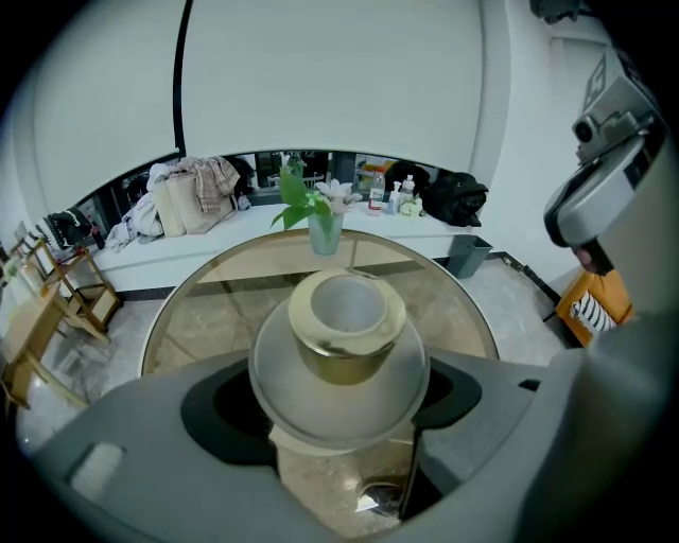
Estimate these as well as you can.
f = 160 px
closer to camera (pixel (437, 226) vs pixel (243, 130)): Pixel (243, 130).
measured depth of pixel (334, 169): 842 mm.
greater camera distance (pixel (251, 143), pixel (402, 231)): Pixel (402, 231).
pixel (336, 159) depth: 783 mm.
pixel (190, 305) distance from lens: 265 mm.
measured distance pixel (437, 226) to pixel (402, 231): 254 mm.
